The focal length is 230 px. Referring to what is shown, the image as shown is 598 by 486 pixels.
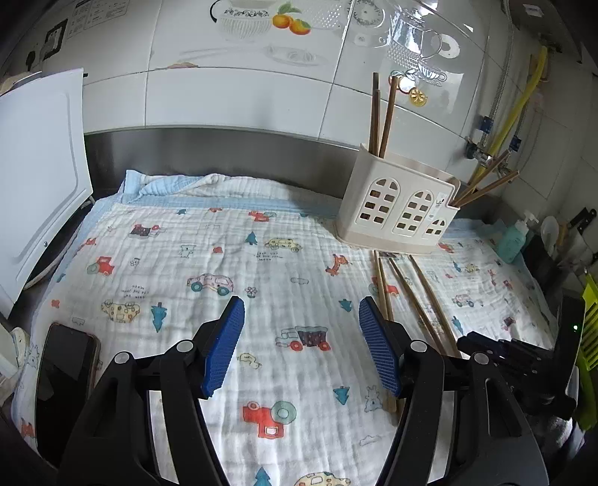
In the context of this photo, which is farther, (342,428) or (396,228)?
(396,228)

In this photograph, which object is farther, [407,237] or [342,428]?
[407,237]

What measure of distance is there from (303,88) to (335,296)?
1.090 ft

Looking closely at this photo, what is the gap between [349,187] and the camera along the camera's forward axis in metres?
0.334

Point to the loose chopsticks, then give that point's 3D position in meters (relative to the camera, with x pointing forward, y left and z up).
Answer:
[415, 302], at (0.277, -0.154, -0.082)

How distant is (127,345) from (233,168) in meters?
0.323

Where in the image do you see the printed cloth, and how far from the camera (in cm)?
(209, 269), 25.3 cm

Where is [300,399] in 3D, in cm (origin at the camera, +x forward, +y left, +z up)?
(16.4, 0.1, -13.5)

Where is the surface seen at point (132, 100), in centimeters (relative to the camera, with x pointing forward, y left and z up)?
(27.3, 30.6, 25.5)

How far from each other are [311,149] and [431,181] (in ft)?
0.678

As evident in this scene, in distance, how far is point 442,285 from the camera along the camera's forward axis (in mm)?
324

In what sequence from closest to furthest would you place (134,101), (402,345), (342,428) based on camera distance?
(402,345)
(342,428)
(134,101)

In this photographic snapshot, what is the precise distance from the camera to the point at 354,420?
0.154 metres

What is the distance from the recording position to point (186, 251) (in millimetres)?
265

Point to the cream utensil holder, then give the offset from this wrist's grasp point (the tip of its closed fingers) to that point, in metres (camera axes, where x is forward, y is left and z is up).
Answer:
(396, 209), offset (0.180, -0.137, 0.080)

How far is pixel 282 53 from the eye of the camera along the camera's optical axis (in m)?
0.282

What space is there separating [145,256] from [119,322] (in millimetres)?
97

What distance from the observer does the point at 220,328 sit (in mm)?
86

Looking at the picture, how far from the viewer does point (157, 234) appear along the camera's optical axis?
0.892 feet

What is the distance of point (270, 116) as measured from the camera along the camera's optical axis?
0.354 metres
